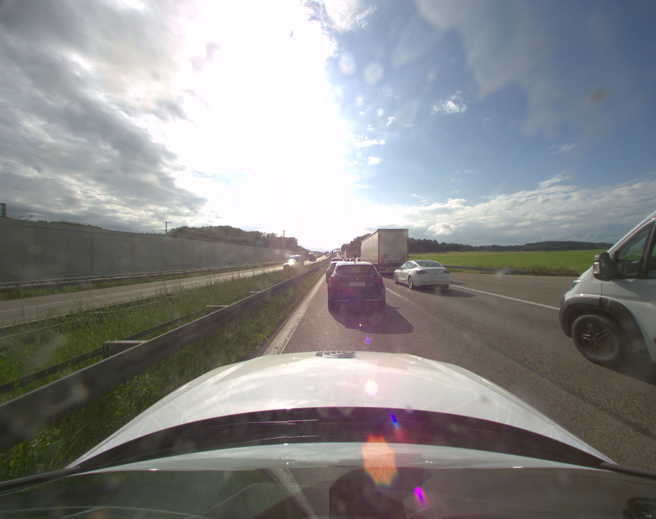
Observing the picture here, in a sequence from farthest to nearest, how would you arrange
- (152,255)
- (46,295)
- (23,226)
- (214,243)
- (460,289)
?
(214,243), (152,255), (23,226), (46,295), (460,289)

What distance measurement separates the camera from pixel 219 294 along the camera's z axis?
17.5 feet

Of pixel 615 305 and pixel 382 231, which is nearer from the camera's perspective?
pixel 615 305

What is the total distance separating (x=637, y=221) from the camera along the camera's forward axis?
10.0ft

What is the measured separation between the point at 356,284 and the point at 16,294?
810 inches

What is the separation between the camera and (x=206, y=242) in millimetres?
47296

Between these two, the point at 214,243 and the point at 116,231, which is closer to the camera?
the point at 116,231

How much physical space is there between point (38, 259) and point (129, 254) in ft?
29.6

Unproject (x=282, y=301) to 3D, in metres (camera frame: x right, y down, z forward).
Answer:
(-1.47, 1.28, 7.27)

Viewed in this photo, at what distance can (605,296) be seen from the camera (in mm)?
3359

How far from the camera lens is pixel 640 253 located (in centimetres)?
297

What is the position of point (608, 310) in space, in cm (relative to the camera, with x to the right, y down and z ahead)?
(366, 69, 326)

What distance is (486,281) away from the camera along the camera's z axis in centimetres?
1525

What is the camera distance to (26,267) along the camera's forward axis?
19.7m

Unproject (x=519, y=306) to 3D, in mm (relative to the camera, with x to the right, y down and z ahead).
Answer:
(5794, 1469, 7585)

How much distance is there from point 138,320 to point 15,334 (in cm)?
117

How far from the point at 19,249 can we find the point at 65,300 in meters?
12.8

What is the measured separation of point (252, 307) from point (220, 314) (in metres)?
1.78

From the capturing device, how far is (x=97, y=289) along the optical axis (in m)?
18.8

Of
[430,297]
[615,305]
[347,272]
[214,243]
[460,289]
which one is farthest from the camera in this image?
[214,243]

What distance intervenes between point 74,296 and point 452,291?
2106 cm

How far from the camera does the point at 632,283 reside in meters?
3.05

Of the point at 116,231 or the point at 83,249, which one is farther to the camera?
the point at 116,231
